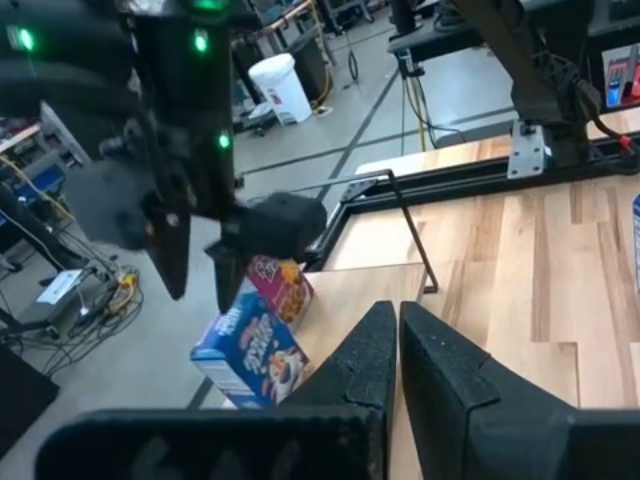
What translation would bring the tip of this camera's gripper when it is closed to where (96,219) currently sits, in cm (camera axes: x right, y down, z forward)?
(-14.6, -3.2, 14.8)

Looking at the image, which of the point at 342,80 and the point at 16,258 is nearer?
the point at 16,258

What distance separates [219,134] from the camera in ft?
0.95

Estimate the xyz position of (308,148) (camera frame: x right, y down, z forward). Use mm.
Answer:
(-89, -770, 3679)

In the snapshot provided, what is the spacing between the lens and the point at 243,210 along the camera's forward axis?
304 millimetres

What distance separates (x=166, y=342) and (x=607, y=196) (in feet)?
7.33

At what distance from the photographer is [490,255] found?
54.0 cm

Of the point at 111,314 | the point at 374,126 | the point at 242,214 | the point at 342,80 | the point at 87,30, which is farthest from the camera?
the point at 342,80

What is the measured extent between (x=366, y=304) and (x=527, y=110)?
1.065 ft

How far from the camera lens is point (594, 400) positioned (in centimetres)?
34.8

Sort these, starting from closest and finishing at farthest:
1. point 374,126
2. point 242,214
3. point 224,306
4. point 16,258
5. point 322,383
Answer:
point 322,383 → point 242,214 → point 224,306 → point 374,126 → point 16,258

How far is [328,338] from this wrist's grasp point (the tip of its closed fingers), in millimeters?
397

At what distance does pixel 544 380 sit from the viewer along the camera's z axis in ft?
1.25

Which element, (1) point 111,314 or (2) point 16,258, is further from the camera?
(2) point 16,258

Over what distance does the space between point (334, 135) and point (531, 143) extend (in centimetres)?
310.9

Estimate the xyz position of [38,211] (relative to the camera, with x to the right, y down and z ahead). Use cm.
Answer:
(-208.4, -21.2, 337.1)

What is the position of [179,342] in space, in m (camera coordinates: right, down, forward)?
(-0.718, 0.525, 2.280)

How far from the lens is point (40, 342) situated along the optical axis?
2.97m

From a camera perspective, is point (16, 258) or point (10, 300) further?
point (16, 258)

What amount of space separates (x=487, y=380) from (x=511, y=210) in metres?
0.58

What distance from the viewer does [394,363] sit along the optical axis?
7.3 centimetres

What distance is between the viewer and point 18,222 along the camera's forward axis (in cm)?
289.0

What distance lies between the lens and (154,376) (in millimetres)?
2136

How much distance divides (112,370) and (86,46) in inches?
96.77

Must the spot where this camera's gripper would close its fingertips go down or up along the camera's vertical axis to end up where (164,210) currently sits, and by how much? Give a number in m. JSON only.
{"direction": "up", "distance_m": 0.038}

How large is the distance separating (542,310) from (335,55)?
541.2cm

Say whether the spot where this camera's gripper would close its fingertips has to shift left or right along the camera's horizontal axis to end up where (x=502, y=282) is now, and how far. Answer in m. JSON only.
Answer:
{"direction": "right", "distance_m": 0.197}
